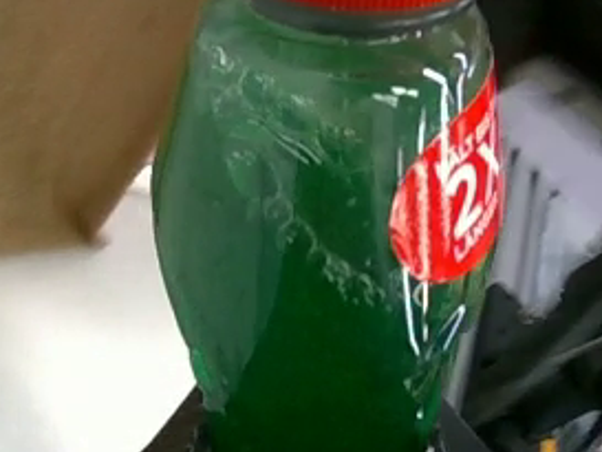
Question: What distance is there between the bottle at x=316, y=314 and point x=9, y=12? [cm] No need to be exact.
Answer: It's about 23 centimetres.

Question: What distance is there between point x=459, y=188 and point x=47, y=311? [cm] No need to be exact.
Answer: It's about 33 centimetres.

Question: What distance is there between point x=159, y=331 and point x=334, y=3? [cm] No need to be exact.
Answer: It's about 36 centimetres.

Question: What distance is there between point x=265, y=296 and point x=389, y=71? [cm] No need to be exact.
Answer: It's about 3 centimetres.

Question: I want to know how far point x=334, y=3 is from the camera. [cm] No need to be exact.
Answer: Approximately 9 centimetres.

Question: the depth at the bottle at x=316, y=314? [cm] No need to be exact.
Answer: Somewhere near 10 centimetres.

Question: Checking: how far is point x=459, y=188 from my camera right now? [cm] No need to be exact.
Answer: Looks like 10 centimetres.

